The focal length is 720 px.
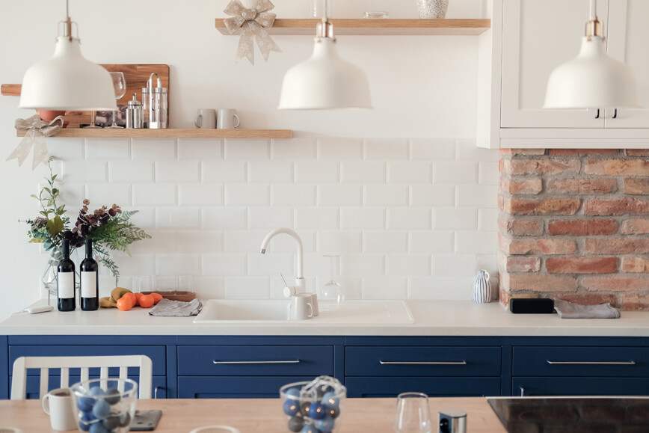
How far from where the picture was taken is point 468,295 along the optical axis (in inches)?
141

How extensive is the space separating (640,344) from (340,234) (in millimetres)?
1418

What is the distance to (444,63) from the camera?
138 inches

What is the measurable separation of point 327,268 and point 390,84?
95 centimetres

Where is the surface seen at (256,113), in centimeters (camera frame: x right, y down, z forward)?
(-33, -50, 353)

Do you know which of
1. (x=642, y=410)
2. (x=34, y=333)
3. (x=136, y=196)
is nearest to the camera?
(x=642, y=410)

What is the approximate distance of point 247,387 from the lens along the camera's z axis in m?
3.01

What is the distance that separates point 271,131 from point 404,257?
91cm

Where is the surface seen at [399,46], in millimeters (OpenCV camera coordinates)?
(363, -821, 3502)

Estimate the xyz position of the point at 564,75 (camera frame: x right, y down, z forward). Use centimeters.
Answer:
(55, -32, 165)

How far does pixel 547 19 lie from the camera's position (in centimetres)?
309

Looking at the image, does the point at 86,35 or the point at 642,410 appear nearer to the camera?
the point at 642,410

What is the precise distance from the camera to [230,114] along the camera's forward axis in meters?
3.42

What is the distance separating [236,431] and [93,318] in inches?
61.5

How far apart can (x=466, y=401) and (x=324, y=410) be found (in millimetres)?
670

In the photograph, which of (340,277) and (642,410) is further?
(340,277)

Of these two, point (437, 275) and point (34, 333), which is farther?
point (437, 275)

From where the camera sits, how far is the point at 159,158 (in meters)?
3.51

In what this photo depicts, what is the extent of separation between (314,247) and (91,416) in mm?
2033

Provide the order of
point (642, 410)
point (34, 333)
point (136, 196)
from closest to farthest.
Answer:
point (642, 410), point (34, 333), point (136, 196)

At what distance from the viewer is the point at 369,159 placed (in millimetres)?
3520

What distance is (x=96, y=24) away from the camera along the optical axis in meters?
3.47

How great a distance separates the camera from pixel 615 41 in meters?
3.09
